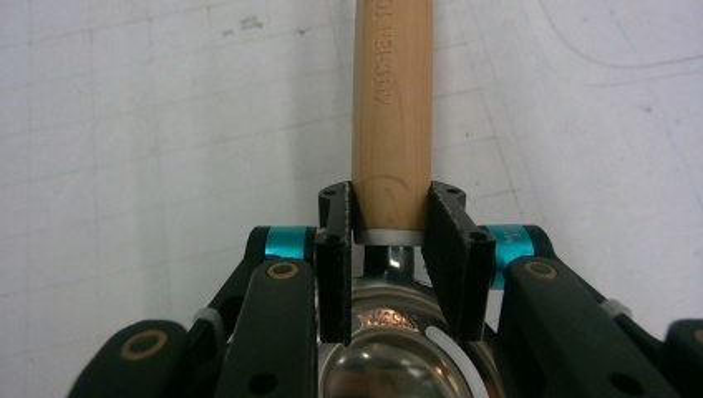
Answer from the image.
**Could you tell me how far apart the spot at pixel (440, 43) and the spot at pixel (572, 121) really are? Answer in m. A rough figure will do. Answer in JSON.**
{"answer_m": 0.06}

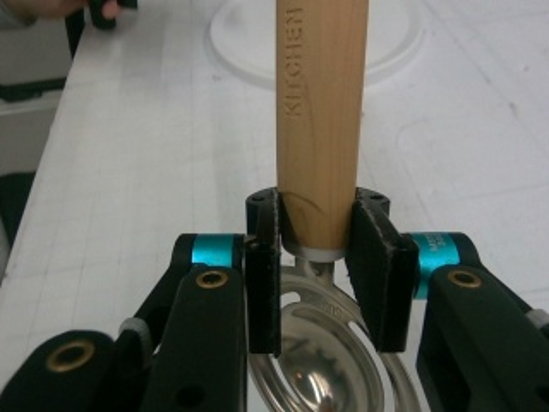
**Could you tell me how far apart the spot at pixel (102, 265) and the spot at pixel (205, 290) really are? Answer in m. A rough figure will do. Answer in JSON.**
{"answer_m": 0.20}

